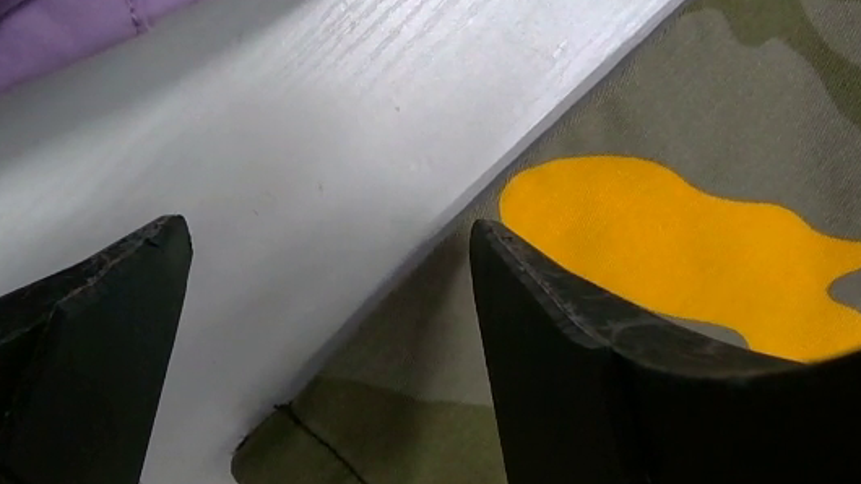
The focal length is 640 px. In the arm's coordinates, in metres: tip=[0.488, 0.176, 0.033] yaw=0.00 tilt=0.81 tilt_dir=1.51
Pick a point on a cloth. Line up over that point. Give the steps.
Cloth: pixel (707, 185)
Going straight down, the gripper lands at: (326, 226)
Offset right in the image ≈ 0.102 m
Offset up in the image ≈ 0.010 m
Image right, in the arm's axes = (cos(yaw), sin(yaw)) = (cos(0.00), sin(0.00)) = (1.000, 0.000)
Image up, in the arm's axes = (-sin(yaw), cos(yaw)) = (0.000, 1.000)
Move = offset right × image right + offset up × image up = 0.102 × (1.000, 0.000) + 0.010 × (0.000, 1.000) = (0.102, 0.010) m
Target = tip + move = (0.488, 0.176) + (0.102, 0.010) = (0.590, 0.186) m
Distance to move = √(0.102² + 0.010²) = 0.102 m
Lined up to begin with (within 0.02 m)? 0.102 ≥ 0.02, so no
